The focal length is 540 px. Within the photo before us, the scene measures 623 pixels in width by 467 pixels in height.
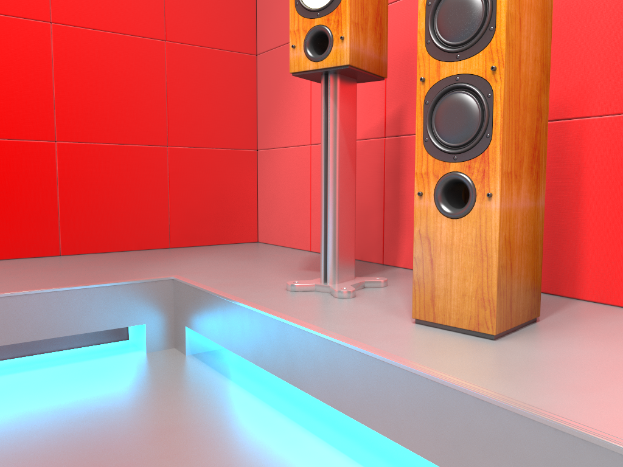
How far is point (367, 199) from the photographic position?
2.20 meters

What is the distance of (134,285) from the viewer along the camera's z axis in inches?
70.0

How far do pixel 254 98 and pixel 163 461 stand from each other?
2131 mm

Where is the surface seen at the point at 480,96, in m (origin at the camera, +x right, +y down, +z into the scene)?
(0.34, -0.27, 1.09)

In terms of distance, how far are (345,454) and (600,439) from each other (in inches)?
23.1

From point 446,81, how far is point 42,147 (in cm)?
185

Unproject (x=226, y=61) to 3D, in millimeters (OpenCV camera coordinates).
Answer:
(-436, -882, 2769)

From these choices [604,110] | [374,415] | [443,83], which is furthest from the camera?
[604,110]

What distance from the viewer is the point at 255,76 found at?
2.87 m

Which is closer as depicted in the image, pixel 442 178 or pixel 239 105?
pixel 442 178

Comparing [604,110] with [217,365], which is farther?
[217,365]

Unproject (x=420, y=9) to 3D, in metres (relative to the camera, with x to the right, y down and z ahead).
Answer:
(0.24, -0.49, 1.18)

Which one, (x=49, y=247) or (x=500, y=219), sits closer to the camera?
(x=500, y=219)

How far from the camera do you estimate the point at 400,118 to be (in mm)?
2027

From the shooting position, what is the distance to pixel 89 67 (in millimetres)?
2392

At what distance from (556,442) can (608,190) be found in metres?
0.92

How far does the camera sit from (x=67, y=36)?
233 centimetres

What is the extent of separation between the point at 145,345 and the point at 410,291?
90cm

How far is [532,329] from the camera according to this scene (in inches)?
47.0

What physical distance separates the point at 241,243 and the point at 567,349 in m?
2.05

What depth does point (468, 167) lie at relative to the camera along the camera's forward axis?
3.68 ft

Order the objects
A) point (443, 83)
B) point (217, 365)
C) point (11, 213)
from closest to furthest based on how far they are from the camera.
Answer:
1. point (443, 83)
2. point (217, 365)
3. point (11, 213)

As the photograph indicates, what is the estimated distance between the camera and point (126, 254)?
8.02 feet
